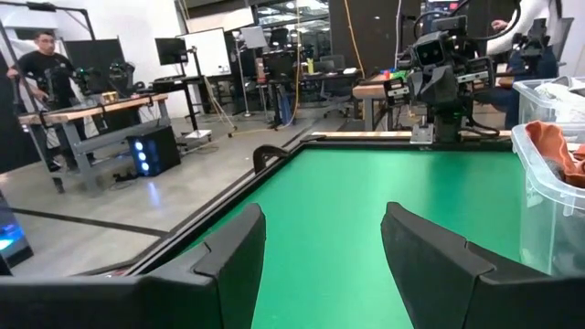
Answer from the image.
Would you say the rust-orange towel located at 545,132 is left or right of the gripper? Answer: right
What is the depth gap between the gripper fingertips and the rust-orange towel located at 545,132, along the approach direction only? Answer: 0.168m
